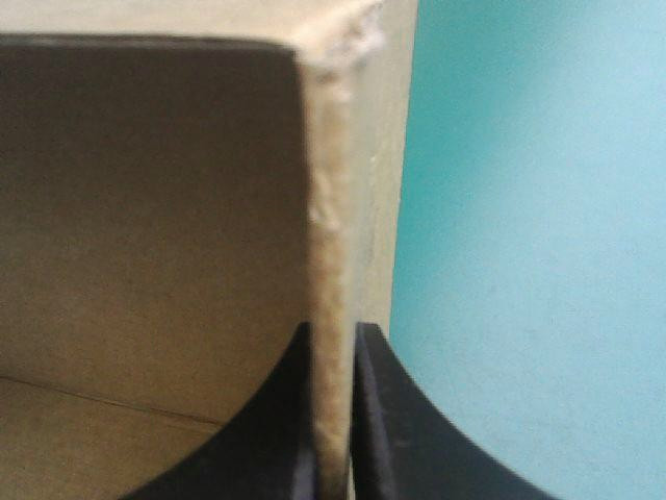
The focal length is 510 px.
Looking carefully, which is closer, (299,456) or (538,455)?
(299,456)

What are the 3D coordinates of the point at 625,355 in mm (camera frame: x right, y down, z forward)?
(136, 60, 240)

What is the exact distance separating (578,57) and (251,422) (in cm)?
34.9

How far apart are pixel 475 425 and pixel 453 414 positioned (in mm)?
10

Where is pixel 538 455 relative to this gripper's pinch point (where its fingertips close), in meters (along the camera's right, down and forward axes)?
(0.087, 0.066, 0.099)

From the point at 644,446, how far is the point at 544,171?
0.491ft

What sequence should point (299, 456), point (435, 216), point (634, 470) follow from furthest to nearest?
point (435, 216) > point (634, 470) > point (299, 456)

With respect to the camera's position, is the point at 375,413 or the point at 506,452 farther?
the point at 506,452

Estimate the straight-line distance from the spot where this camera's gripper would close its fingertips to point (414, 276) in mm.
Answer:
159

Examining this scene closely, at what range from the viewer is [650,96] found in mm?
321

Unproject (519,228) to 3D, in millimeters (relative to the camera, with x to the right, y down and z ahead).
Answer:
(103, 2, 283)

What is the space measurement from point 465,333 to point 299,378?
180mm

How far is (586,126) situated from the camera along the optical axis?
1.034 feet

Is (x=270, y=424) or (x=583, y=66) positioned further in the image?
(x=583, y=66)

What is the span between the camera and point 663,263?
0.26 meters

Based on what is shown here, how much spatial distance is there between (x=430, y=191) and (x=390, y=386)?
225 mm

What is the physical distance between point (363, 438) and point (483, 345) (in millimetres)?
180

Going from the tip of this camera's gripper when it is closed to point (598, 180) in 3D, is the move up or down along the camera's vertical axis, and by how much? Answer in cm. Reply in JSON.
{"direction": "up", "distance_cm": 5.8}

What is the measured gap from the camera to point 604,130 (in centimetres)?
31.1

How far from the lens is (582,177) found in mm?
296

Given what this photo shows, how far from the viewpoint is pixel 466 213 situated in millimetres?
293

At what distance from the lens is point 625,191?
28.7cm

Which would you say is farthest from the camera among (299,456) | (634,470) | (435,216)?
(435,216)

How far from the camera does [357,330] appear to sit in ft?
0.36

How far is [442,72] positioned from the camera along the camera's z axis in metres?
0.35

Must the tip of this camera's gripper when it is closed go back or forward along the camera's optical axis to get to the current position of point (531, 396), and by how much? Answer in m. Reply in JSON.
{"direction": "forward", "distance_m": 0.113}

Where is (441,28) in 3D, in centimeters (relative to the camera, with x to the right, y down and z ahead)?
(7.9, -14.1, 37.0)
